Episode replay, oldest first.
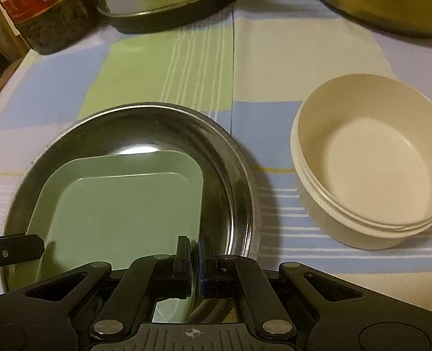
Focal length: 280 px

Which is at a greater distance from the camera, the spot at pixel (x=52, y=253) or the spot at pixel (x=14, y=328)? The spot at pixel (x=52, y=253).
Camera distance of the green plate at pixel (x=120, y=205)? Approx. 19.0cm.
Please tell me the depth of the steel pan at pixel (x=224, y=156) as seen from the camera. Approx. 20.0cm.
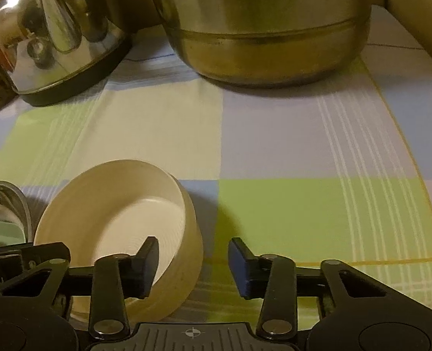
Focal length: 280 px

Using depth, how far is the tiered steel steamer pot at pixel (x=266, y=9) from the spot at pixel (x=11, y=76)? Approx. 39.9cm.
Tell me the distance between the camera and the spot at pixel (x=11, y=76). Approx. 36.0cm.
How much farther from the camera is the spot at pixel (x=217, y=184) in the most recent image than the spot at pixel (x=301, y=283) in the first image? 15.9cm.
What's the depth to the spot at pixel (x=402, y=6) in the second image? Approx. 34.3cm.
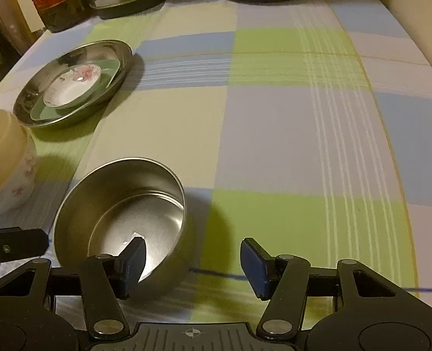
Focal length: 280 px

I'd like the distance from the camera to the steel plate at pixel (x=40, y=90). Approx. 41.1cm.
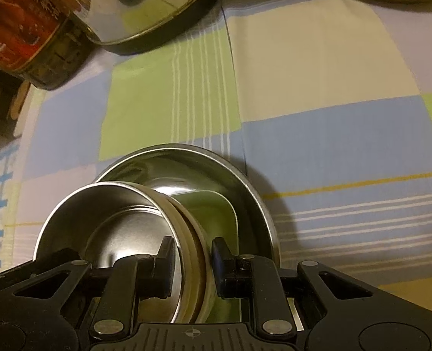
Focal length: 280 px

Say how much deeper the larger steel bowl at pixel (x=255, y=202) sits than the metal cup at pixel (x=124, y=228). Approx. 3.1cm.
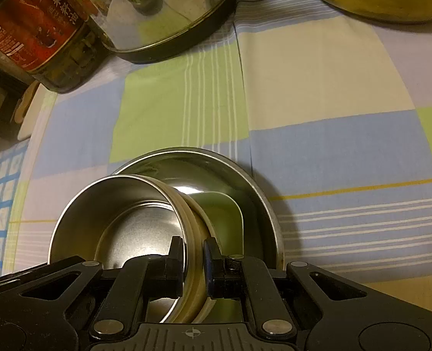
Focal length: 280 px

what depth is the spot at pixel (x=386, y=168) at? Approx. 21.4cm.
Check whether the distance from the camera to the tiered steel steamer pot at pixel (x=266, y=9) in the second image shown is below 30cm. Yes.
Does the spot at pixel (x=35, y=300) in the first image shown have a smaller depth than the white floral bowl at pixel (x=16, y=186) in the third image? Yes.
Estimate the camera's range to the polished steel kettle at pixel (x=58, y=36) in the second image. Approx. 29.0cm.
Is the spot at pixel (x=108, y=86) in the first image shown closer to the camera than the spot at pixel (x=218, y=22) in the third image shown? Yes.
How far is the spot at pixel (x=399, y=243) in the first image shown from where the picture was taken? Approx. 15.9cm.
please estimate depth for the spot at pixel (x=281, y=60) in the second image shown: Approx. 25.4cm.
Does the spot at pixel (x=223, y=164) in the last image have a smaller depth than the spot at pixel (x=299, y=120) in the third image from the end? Yes.
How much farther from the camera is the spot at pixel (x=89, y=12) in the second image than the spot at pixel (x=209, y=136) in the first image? 11.5cm.
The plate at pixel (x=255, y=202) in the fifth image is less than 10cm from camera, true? No.
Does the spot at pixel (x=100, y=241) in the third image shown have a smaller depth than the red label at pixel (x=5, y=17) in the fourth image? Yes.
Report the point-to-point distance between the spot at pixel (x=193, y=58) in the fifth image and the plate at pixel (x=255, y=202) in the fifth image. Approx. 22.5cm.
